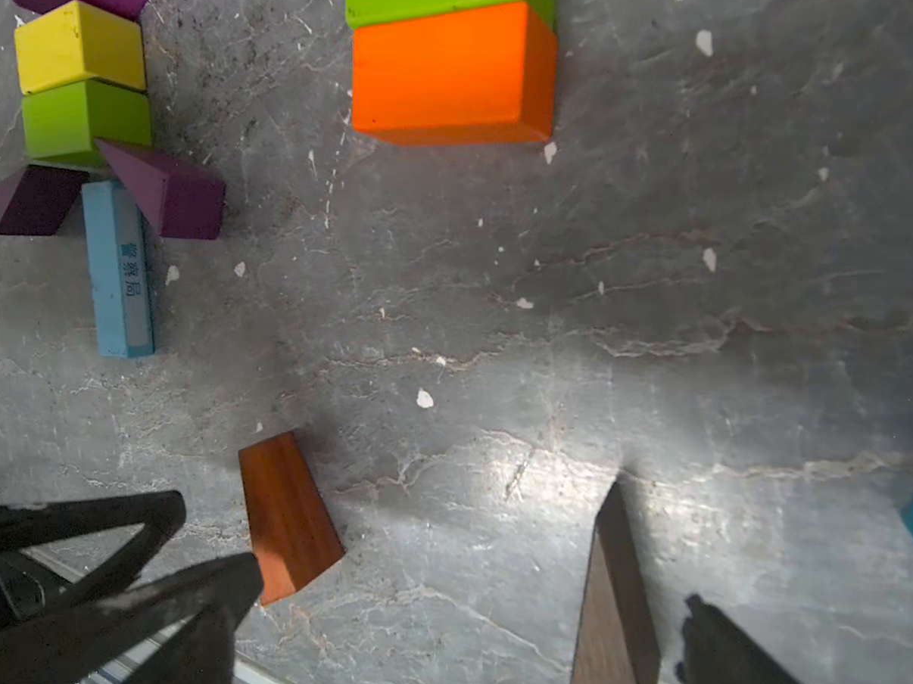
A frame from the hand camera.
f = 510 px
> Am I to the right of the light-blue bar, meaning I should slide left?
yes
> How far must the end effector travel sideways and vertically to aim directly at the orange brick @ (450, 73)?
0.006 metres left and 0.085 metres up
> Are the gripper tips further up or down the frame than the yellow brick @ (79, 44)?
down
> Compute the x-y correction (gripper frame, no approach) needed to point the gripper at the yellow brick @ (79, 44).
0.178 metres left and 0.096 metres up
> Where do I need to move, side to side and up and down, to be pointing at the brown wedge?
0.041 metres right and 0.050 metres down
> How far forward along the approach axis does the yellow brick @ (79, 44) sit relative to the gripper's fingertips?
0.196 metres
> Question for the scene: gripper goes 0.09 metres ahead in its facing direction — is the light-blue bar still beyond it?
yes
